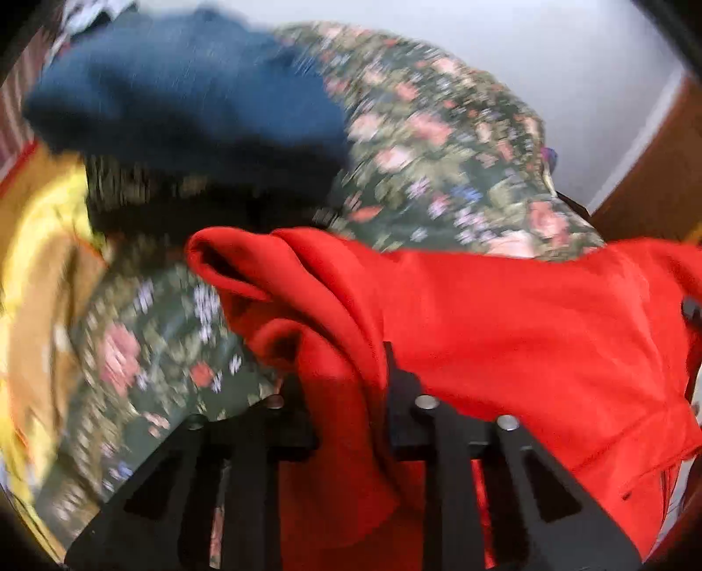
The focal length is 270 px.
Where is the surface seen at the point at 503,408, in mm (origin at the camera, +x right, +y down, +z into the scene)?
(71, 59, 102)

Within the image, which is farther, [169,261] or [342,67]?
[342,67]

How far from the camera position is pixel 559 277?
153 mm

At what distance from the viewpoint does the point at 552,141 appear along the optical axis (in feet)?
3.707

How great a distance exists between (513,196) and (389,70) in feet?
1.320

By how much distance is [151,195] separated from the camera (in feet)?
0.545

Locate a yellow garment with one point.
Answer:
(40, 246)

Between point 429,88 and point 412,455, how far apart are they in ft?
1.866

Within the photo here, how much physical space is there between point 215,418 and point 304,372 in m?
0.105

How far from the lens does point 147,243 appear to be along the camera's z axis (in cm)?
22.5

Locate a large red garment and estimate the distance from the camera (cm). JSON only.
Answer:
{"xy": [527, 316], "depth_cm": 13.6}

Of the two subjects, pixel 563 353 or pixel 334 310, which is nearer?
pixel 334 310

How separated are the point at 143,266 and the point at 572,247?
423 millimetres

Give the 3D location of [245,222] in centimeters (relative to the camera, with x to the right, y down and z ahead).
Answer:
(-7.7, -4.4, 18.2)

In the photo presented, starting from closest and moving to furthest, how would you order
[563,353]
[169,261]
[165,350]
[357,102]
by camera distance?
[563,353], [165,350], [169,261], [357,102]

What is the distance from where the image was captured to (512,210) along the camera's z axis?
0.677 feet

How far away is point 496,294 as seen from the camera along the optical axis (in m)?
0.145

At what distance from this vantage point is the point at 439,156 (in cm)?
22.2

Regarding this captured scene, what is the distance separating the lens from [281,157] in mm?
122
